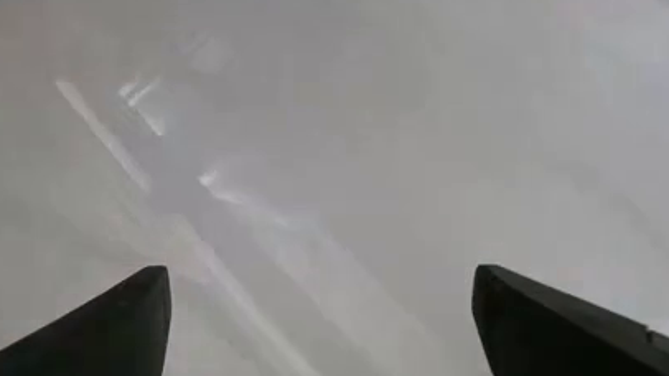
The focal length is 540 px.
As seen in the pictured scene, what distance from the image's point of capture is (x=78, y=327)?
73 mm

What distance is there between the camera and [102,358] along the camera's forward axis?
0.232 ft

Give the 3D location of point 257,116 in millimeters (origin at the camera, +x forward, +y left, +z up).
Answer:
(409, 60, 55)

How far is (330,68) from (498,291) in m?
0.333

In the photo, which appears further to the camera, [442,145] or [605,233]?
[442,145]

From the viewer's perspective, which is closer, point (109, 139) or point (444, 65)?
point (444, 65)

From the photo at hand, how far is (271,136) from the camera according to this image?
0.400 m

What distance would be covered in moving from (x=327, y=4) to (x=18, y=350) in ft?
1.337

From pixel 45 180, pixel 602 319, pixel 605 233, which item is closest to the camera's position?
pixel 602 319

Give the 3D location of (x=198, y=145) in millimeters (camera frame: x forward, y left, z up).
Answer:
(411, 107, 33)

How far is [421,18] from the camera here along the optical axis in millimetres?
409

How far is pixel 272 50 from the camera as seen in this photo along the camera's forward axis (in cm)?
42.9

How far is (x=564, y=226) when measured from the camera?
33.1 centimetres

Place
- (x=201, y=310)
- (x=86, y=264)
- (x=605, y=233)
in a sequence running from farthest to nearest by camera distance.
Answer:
(x=86, y=264) → (x=201, y=310) → (x=605, y=233)

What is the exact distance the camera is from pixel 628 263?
1.037 ft

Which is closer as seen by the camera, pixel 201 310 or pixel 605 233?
pixel 605 233

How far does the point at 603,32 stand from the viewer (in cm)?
37.2

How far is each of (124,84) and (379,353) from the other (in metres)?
0.312

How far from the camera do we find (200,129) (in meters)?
0.417

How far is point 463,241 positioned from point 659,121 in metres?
0.136

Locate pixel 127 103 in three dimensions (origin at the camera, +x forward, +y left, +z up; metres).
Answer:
(0.445, 0.179, 0.073)

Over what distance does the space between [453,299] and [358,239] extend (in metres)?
0.070

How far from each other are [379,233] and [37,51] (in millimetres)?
388
